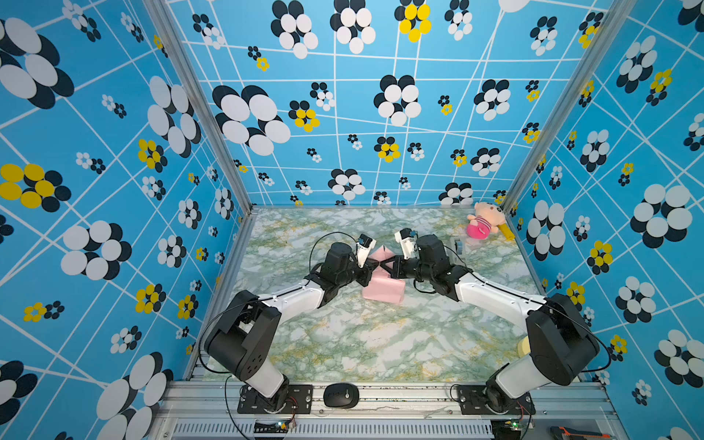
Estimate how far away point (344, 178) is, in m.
1.160
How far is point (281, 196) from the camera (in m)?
1.236
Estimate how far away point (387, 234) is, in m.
1.140
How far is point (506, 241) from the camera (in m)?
1.116
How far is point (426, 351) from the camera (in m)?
0.838
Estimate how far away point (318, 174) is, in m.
1.132
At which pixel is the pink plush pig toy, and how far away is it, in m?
(487, 218), 1.095 m
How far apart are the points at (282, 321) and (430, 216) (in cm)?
84.9
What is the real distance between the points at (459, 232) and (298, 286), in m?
0.779
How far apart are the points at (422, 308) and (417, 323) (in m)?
0.055
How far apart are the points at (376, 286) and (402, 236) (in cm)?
18.6
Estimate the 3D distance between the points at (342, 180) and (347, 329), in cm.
61.1
